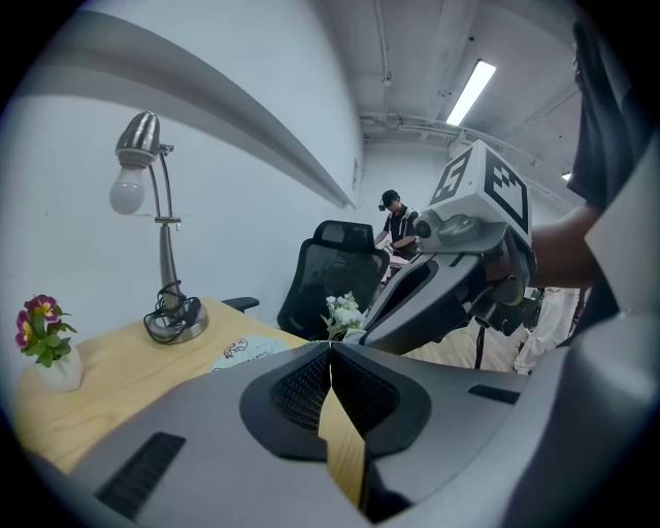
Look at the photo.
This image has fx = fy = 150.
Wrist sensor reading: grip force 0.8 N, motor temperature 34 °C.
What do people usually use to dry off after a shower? A towel
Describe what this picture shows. A wide-angle view past grey gripper jaws shows a wooden table with a lamp and flowers, a black office chair, and a person in a cap in the background of a white room.
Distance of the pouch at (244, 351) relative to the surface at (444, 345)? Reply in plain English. Roughly 189.1 cm in a straight line.
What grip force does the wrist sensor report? The reported grip force is 0.8 N.
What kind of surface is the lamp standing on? The lamp is standing on a light wooden tabletop.
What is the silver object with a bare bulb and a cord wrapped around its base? It is a desk lamp.
